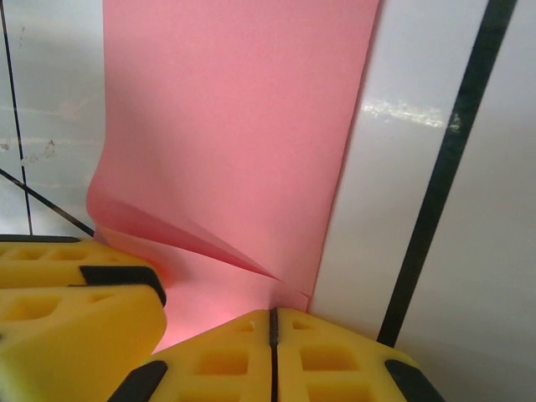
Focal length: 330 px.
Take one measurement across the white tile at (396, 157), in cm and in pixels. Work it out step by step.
Actual span ≈ 1.7 cm
Edges: (350, 142), (432, 169)
Span in the image = √((432 − 350)² + (169 − 142)²) = 86 px
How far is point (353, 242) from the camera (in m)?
0.076
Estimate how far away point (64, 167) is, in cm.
15.1
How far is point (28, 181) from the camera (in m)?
0.180
